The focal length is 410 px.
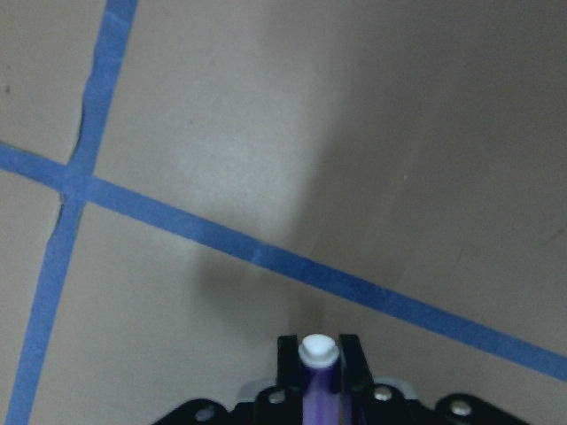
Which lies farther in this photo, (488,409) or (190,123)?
(190,123)

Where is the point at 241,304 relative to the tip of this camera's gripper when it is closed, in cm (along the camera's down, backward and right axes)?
(-2.2, -0.2, -3.0)

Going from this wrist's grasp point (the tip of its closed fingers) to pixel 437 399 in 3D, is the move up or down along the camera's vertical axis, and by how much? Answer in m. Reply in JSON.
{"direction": "down", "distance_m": 0.019}

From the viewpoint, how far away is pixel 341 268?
0.514ft

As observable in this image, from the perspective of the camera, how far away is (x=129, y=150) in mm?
148

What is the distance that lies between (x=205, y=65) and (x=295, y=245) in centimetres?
7.2

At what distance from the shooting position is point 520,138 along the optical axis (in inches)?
5.59

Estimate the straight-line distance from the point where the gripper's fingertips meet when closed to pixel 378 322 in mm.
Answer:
28

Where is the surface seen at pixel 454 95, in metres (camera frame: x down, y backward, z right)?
(-0.040, -0.139, 0.057)

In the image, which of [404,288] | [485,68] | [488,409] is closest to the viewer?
[488,409]

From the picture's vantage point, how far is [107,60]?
14.0cm

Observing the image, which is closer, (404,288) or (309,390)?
(309,390)

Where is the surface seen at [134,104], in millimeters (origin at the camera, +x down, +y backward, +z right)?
(-38, -144, -53)

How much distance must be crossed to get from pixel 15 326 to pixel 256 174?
119 millimetres

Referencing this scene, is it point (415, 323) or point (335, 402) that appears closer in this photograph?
point (335, 402)

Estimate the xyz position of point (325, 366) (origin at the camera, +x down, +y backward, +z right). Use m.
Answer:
(0.049, -0.132, 0.013)

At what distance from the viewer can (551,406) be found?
0.169 m

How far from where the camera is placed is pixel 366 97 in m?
0.140

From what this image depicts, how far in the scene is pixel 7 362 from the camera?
173 millimetres

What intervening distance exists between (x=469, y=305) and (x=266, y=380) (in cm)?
8.7

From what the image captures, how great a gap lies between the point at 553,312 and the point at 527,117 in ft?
0.251

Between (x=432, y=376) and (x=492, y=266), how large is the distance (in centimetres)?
5.2

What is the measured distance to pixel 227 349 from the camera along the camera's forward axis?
0.168 meters

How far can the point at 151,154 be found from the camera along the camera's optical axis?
148 millimetres

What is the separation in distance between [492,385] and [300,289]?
0.089 m

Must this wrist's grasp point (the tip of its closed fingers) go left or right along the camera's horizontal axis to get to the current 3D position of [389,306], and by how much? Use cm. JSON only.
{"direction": "right", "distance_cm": 2.8}

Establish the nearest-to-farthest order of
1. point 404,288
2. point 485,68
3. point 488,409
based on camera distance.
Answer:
point 488,409 → point 485,68 → point 404,288
